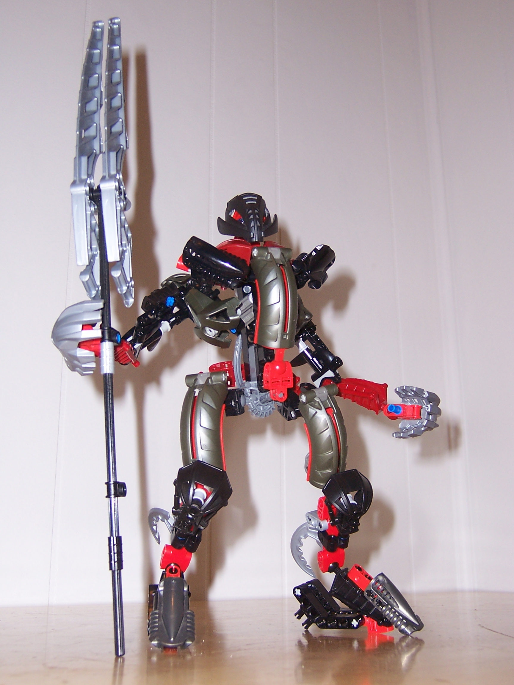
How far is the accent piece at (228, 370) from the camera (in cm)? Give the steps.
Edge pixels: (210, 365), (235, 386)
Actual size ≈ 2.0 cm
Size in pixels = √((235 - 210)² + (386 - 365)²) = 33 px
Focal length ≈ 790 px
Depth = focal length · actual size / size in pixels = 790 · 2.0 / 33 = 47.9 cm
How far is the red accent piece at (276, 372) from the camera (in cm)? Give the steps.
Edge pixels: (279, 348), (279, 402)
Actual size ≈ 3.2 cm
Size in pixels = 402 - 348 = 54 px
Depth = focal length · actual size / size in pixels = 790 · 3.2 / 54 = 46.8 cm
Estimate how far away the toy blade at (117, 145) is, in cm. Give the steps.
Edge pixels: (109, 21), (125, 305)
Actual size ≈ 16.6 cm
Size in pixels = √((125 - 109)² + (305 - 21)²) = 284 px
Depth = focal length · actual size / size in pixels = 790 · 16.6 / 284 = 46.2 cm
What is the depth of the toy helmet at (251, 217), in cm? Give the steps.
Edge pixels: (217, 221), (278, 221)
Actual size ≈ 3.8 cm
Size in pixels = 278 - 217 = 61 px
Depth = focal length · actual size / size in pixels = 790 · 3.8 / 61 = 49.2 cm
